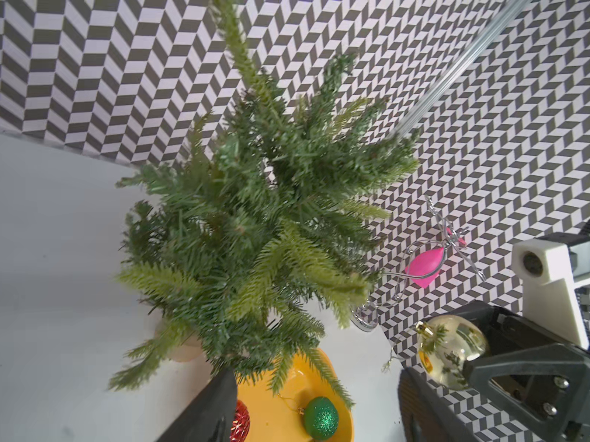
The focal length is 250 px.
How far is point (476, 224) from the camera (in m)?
0.680
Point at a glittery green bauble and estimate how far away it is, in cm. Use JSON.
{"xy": [320, 418], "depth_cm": 40.5}
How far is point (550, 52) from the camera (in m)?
0.601
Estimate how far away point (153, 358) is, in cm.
15.1
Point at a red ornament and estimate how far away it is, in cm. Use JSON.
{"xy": [242, 419], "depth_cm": 32.4}
